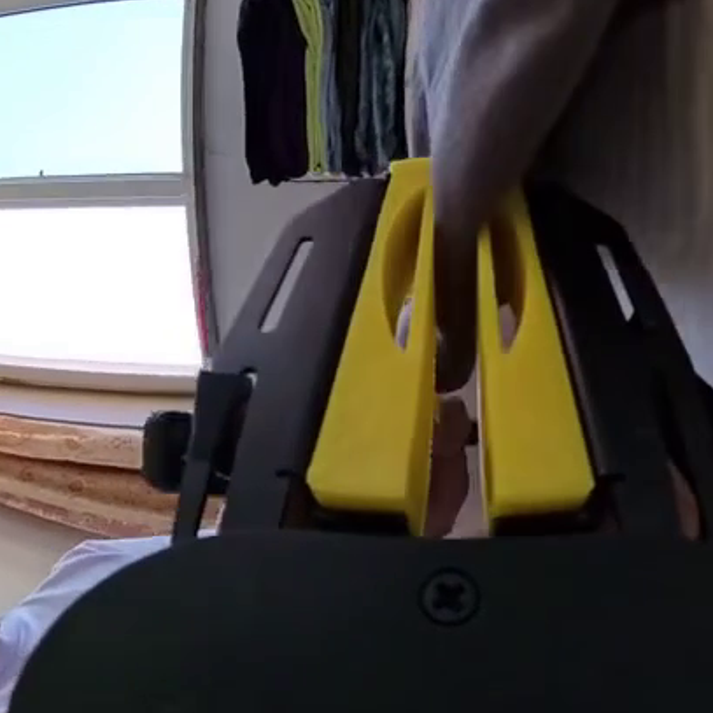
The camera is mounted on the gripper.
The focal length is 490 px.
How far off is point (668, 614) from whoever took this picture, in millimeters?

46

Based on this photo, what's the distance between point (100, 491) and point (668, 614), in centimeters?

157.9

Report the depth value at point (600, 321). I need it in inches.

3.0

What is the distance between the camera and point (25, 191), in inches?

54.3

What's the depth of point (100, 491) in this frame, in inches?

53.7

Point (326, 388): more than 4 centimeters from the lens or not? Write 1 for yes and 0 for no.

1

